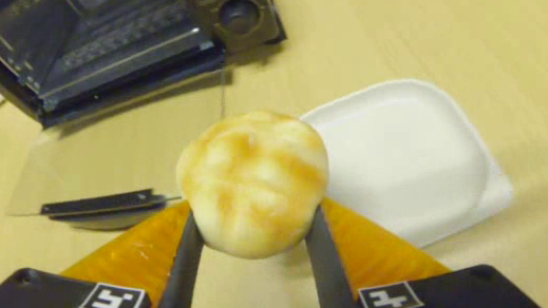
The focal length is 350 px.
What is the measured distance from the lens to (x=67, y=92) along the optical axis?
36.3cm

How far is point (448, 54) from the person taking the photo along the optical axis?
0.265 metres

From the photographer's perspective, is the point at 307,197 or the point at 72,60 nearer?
the point at 307,197

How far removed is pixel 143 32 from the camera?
36.0 cm

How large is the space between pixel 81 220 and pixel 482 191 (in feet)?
1.066

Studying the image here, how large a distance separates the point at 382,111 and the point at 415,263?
0.629 ft

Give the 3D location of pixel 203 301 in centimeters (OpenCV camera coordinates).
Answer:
(-5.0, 13.4, 23.6)

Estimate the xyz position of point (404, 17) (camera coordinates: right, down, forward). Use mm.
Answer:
(140, -153, 304)

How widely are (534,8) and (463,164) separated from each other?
215 mm

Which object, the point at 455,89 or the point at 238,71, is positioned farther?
the point at 238,71

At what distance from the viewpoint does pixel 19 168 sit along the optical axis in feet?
1.304

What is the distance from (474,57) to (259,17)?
213 mm

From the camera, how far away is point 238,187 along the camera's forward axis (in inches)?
4.98

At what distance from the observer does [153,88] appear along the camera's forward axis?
0.351 metres

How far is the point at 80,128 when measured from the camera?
0.390 metres

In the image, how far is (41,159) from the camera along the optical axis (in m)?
0.387

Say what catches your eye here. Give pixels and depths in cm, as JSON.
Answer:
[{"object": "bread roll", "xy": [253, 195], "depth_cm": 12.5}, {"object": "white plate", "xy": [407, 159], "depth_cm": 23.9}]

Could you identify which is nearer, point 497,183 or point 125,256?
point 125,256
